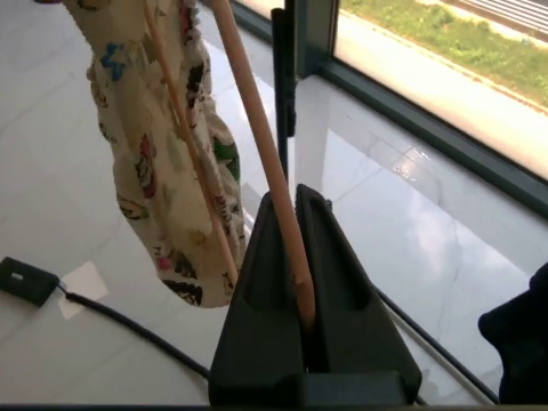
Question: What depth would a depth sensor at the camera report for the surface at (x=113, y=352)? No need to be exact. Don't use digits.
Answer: Eighty-nine centimetres.

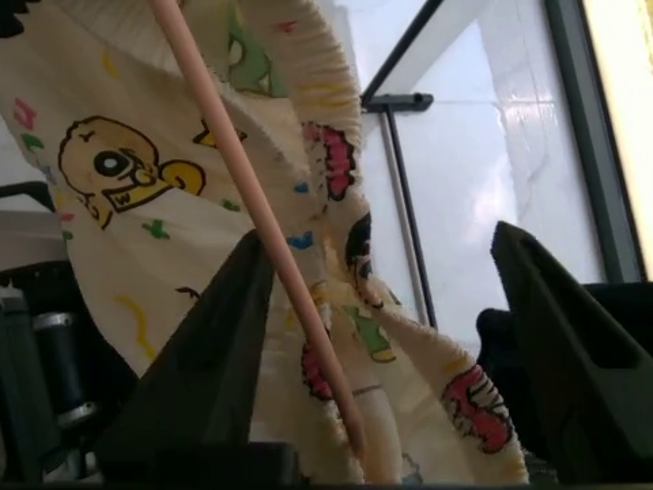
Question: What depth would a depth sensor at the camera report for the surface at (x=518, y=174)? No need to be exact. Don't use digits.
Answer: One hundred centimetres.

